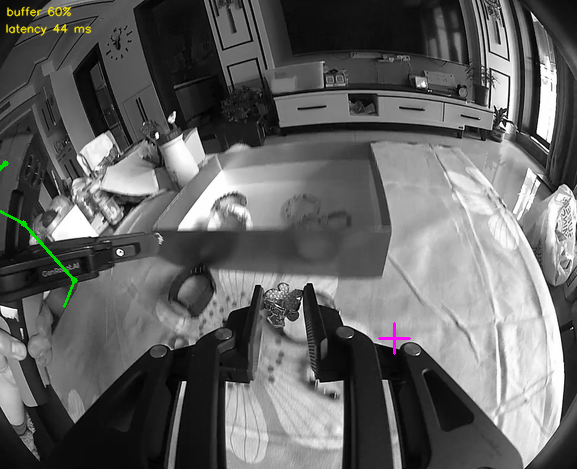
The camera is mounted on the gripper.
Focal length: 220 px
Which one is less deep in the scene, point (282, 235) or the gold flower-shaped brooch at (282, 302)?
the gold flower-shaped brooch at (282, 302)
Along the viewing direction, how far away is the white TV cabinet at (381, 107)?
144.4 cm
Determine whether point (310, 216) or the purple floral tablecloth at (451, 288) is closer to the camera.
the purple floral tablecloth at (451, 288)
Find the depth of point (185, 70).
282.0 cm
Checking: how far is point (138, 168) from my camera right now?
47.1 cm
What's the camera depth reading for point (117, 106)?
201.9 cm
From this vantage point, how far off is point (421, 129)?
149.2 cm
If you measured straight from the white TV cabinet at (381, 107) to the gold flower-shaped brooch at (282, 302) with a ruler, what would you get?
186.3 cm
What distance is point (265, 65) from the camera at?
160.4 cm
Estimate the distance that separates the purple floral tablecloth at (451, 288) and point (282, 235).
19.4 cm
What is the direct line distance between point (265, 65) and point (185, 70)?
240.6 cm
